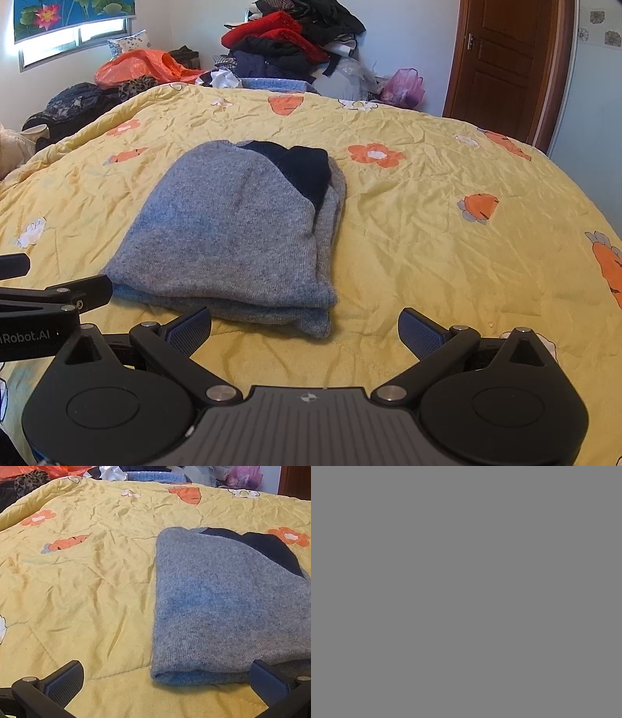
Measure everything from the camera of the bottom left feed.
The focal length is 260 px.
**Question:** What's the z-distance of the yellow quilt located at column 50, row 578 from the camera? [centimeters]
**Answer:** 34.5 cm.

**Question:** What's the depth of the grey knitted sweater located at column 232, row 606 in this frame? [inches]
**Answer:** 9.7 in.

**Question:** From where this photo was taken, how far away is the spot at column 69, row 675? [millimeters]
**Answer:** 122 mm.

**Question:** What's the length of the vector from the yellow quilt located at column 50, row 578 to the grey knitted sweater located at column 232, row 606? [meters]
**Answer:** 0.249 m.

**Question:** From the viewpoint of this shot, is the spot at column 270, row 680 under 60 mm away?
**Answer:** No.

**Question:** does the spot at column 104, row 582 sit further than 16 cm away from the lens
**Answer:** Yes.

